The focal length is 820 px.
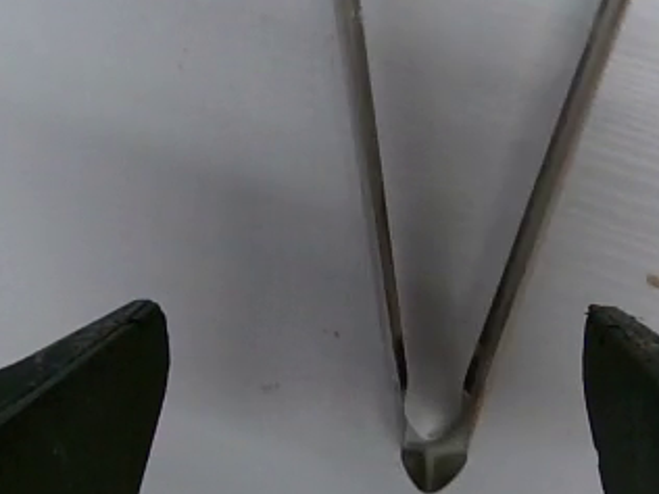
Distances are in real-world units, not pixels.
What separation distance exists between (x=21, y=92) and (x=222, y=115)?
0.188 ft

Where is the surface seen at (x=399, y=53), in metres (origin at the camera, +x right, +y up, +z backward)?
(0.018, 0.049, -0.206)

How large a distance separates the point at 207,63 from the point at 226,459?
0.13 m

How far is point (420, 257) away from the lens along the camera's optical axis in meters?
0.23

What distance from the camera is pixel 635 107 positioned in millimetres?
198

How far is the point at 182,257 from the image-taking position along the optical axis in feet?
0.79

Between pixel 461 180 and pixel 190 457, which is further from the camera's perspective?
pixel 190 457

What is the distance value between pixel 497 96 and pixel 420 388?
0.09 metres

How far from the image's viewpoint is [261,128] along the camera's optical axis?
221 mm

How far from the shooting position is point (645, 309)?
0.22 m

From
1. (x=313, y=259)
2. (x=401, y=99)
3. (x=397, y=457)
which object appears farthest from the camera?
(x=397, y=457)

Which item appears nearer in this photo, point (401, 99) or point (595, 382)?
point (595, 382)

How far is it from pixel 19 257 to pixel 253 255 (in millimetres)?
73

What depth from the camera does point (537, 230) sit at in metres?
0.22

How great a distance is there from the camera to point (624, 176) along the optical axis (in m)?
0.21

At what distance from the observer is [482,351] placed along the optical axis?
233mm

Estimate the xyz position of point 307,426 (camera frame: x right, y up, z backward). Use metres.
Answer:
(-0.006, -0.055, -0.256)

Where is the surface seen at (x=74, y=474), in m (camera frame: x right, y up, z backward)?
(-0.034, -0.031, -0.115)

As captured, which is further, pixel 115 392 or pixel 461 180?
pixel 461 180

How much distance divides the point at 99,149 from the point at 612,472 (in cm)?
16.5

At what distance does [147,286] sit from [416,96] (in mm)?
99

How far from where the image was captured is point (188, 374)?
257 millimetres

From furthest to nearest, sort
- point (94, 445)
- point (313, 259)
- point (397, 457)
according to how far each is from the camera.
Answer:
point (397, 457) > point (313, 259) > point (94, 445)
